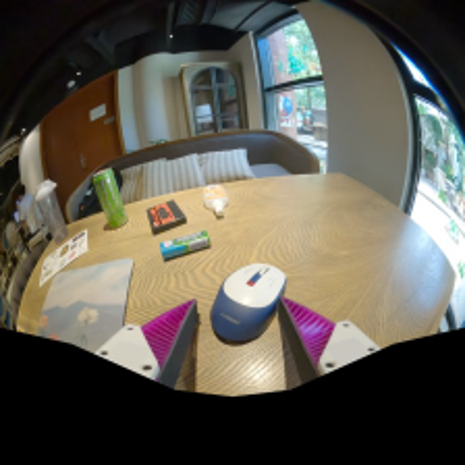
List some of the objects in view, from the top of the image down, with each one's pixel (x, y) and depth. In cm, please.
1. glass door cabinet: [212, 94]; 197.3 cm
2. brown sofa: [268, 152]; 132.7 cm
3. striped pillow: [216, 167]; 114.0 cm
4. striped pillow: [185, 171]; 113.3 cm
5. striped pillow: [131, 177]; 120.7 cm
6. striped pillow: [154, 179]; 109.2 cm
7. green can: [104, 183]; 33.3 cm
8. black and red box: [162, 216]; 38.1 cm
9. blue and green packet: [200, 239]; 29.1 cm
10. blue and white computer mouse: [245, 302]; 16.6 cm

